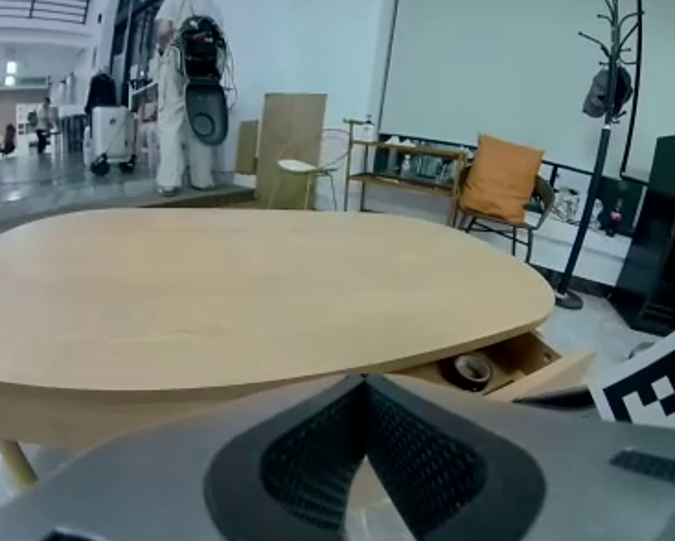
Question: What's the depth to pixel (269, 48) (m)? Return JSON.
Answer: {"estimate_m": 1.91}

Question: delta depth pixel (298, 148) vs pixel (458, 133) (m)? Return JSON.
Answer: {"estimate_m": 0.39}

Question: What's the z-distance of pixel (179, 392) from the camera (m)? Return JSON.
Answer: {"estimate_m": 0.18}

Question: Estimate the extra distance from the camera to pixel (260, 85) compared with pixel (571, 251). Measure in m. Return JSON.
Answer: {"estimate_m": 0.81}

